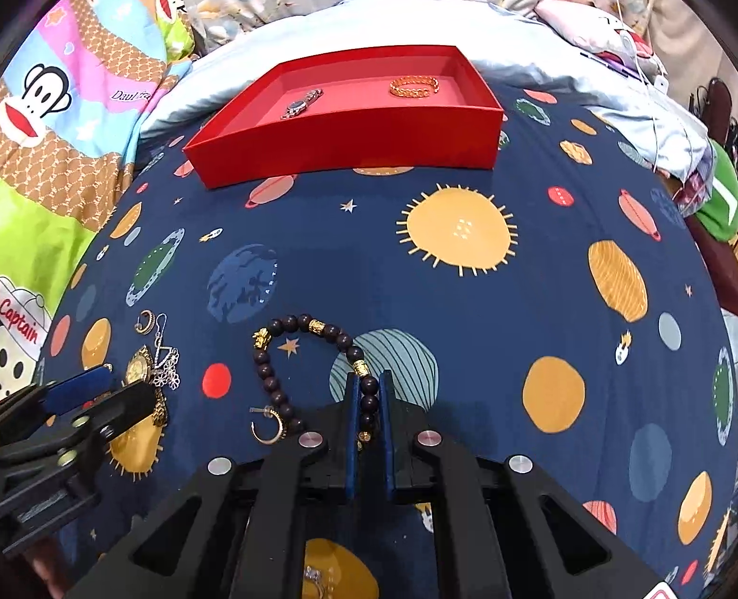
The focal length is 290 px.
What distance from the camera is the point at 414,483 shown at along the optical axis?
65 millimetres

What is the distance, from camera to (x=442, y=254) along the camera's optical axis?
154mm

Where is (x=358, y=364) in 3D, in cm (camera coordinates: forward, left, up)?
(12.9, 0.5, -2.9)

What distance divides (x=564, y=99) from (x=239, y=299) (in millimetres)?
464

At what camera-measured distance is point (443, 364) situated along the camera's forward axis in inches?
4.95

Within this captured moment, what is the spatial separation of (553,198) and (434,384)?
0.504 feet

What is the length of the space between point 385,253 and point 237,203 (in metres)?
0.130

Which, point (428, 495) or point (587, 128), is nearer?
point (428, 495)

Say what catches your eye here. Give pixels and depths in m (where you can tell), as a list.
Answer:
- small ring (314, 580)
- silver watch (301, 104): 0.274 m
- dark bead bracelet (283, 366)
- red tray (350, 148): 0.185 m
- gold bracelet (412, 87)

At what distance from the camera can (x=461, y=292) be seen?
0.142m

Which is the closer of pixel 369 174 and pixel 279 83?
pixel 369 174

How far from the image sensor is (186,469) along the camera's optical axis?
0.113 m

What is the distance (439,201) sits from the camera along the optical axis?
0.174m

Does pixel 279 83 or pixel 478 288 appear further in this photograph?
pixel 279 83

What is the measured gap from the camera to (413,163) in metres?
0.191

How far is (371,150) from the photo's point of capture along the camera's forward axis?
185 mm

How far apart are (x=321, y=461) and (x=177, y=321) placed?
0.467ft

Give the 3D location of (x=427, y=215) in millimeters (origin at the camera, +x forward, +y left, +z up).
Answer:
(169, -35, 50)
